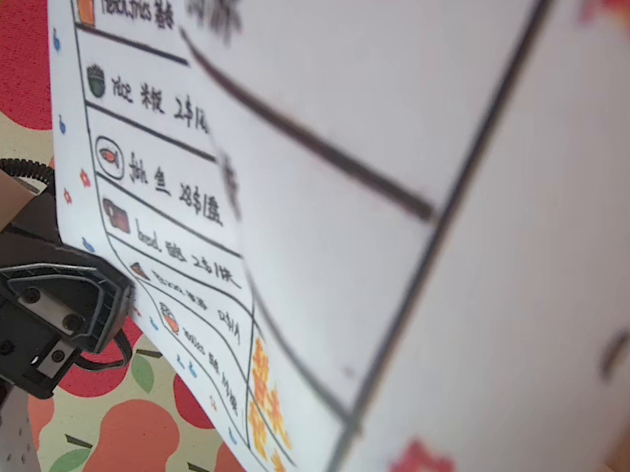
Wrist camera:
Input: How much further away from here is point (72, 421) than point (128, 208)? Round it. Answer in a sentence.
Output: Point (72, 421) sits 65 cm further back.
